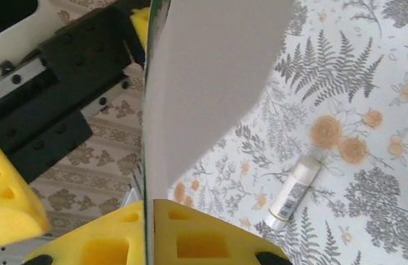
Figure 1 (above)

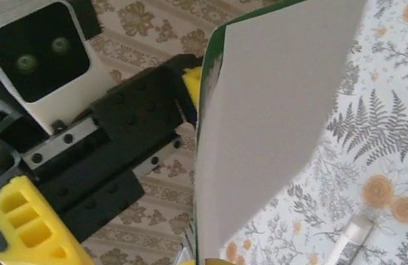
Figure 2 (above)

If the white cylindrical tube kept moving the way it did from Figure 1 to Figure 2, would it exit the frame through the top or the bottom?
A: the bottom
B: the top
A: the bottom
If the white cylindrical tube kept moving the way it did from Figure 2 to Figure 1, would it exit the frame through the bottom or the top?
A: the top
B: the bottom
A: the top
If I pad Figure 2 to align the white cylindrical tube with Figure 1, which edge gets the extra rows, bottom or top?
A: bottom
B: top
A: bottom
